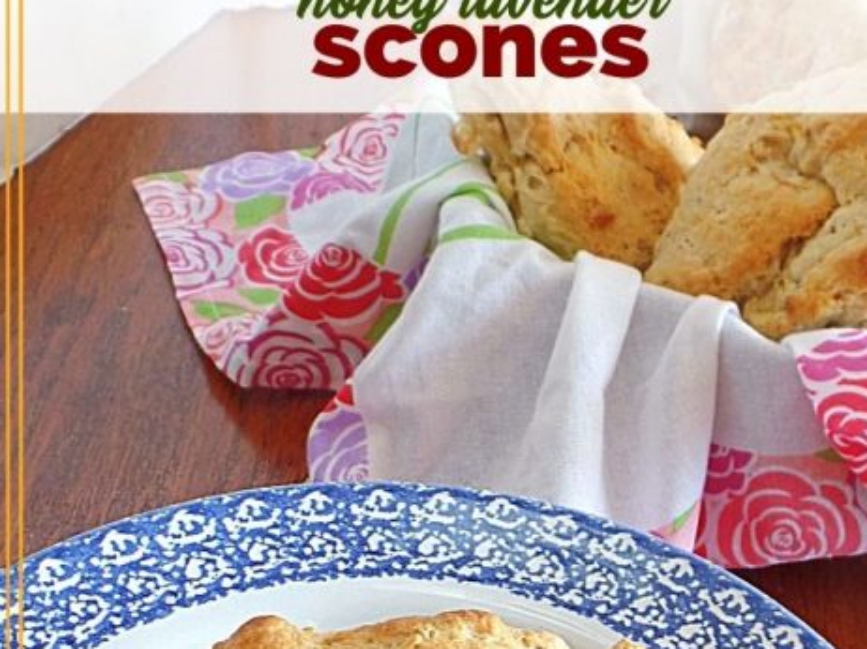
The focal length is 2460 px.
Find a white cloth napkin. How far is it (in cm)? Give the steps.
Position in the image: (550, 362)
Opposite edges: (295, 231), (806, 452)
Apparent size = √((806 - 295)² + (452 - 231)²) = 557 px
True size ≈ 12.2 cm
Depth = focal length × true size / apparent size = 2460 × 12.2 / 557 = 53.9 cm
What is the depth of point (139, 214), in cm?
64.3
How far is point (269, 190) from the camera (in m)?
0.650
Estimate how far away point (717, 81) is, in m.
0.587
